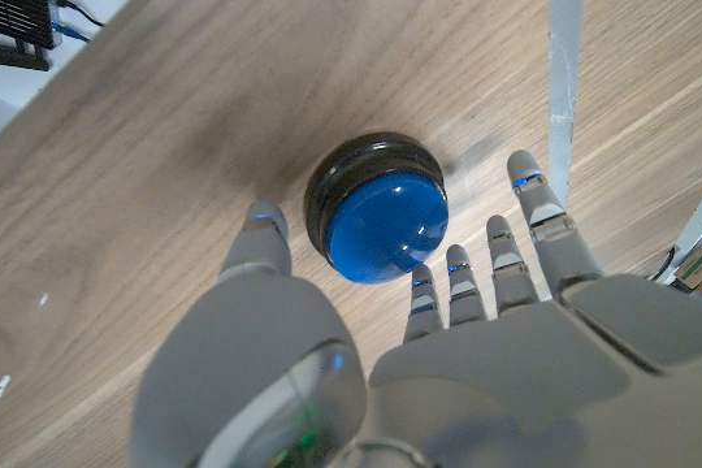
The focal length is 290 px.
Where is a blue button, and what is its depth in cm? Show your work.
Position in the image: (388, 228)
Edge pixels: (341, 273), (432, 182)
Span in pixels = √((432 − 341)² + (273 − 182)²) = 129 px
True span ≈ 6.9 cm
Distance from the camera = focal length × true span ÷ span in pixels = 290 × 6.9 ÷ 129 = 15.5 cm
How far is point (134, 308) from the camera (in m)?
0.17
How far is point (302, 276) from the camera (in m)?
0.20
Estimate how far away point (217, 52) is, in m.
0.11
